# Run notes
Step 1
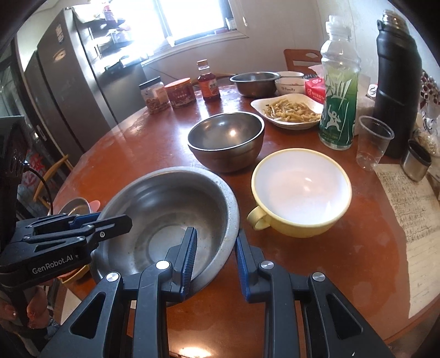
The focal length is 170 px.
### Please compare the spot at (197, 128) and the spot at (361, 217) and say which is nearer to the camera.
spot at (361, 217)

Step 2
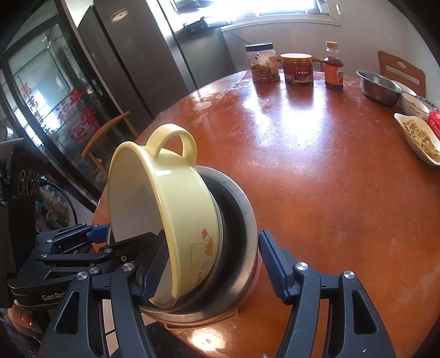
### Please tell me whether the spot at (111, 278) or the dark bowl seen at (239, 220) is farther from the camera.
dark bowl seen at (239, 220)

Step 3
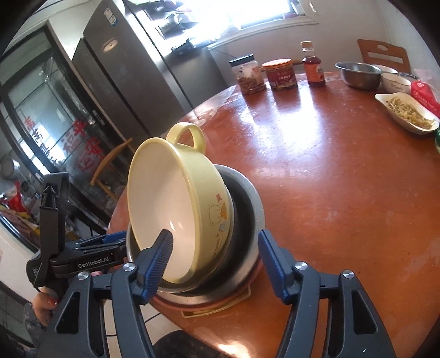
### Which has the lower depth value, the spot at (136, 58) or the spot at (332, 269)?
spot at (332, 269)

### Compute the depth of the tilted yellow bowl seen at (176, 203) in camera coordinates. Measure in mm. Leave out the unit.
161

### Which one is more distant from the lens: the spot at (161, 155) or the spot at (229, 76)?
spot at (229, 76)

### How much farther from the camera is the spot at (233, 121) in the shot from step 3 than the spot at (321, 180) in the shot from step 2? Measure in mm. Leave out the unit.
219

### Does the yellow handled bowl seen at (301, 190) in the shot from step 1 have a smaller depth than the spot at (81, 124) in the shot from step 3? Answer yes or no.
Yes

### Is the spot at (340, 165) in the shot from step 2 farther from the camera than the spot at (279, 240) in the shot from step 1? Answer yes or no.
Yes

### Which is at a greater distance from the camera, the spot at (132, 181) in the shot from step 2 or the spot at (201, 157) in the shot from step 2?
spot at (201, 157) in the shot from step 2

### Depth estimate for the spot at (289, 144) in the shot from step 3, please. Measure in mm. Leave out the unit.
273

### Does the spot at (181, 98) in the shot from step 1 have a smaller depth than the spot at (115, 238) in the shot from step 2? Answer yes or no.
No

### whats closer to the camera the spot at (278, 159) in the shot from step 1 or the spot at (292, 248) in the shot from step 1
spot at (292, 248) in the shot from step 1

